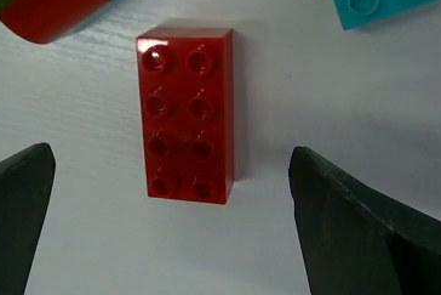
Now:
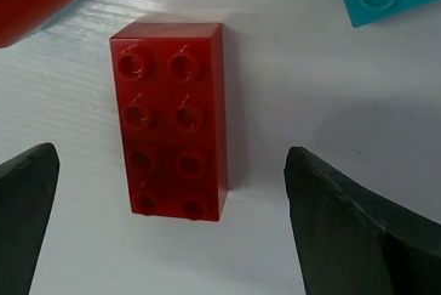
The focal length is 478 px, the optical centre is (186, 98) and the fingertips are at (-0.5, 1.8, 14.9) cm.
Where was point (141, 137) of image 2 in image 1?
[159, 125]
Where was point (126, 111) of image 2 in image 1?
[148, 100]
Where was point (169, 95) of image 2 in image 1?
[185, 87]
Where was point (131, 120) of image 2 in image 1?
[151, 109]
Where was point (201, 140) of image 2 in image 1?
[212, 128]
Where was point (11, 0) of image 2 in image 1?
[56, 1]
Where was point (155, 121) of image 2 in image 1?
[172, 110]
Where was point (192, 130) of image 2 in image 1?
[204, 118]
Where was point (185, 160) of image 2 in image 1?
[198, 146]
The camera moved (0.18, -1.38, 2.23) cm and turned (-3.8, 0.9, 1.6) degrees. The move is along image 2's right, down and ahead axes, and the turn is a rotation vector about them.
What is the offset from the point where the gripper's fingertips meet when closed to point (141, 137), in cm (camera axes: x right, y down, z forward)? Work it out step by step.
Match in image 1: (159, 125)
Lens distortion: small
Without the rotation = (159, 125) rotated by (3.8, -0.9, -1.6) degrees = (152, 94)
Parallax in y = 94 - 137 = -43 px
Pixels from centre = 94 - 98 = -4 px
Depth = (focal length × move down - pixels from centre × move ahead) / parallax = (478 × (-1.38) - (-4) × 2.23) / (-43) = (-659.64 - (-8.92)) / (-43) = -650.72 / (-43) = 15.1 cm
Right of the camera = (x - centre x) × depth / focal length = (141 - 186) × 15.1 / 478 = -1.4 cm
Down from the camera = (y - centre y) × depth / focal length = (137 - 98) × 15.1 / 478 = 1.2 cm
Offset = (right, down, depth) - fingertips = (-1.4, 1.2, 15.1) - (-0.5, 1.8, 14.9) = (-0.9, -0.6, 0.2) cm
Would the fingertips close on that exact spot? maybe
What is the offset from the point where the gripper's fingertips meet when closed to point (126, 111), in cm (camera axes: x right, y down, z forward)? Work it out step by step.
Match in image 1: (148, 100)
Lens distortion: small
Without the rotation = (148, 100) rotated by (3.8, -0.9, -1.6) degrees = (140, 69)
Parallax in y = 69 - 111 = -42 px
Pixels from centre = 69 - 98 = -29 px
Depth = (focal length × move down - pixels from centre × move ahead) / parallax = (478 × (-1.38) - (-29) × 2.23) / (-42) = (-659.64 - (-64.67)) / (-42) = -594.97 / (-42) = 14.2 cm
Right of the camera = (x - centre x) × depth / focal length = (126 - 186) × 14.2 / 478 = -1.8 cm
Down from the camera = (y - centre y) × depth / focal length = (111 - 98) × 14.2 / 478 = 0.4 cm
Offset = (right, down, depth) - fingertips = (-1.8, 0.4, 14.2) - (-0.5, 1.8, 14.9) = (-1.3, -1.4, -0.7) cm
Would the fingertips close on that exact spot? maybe
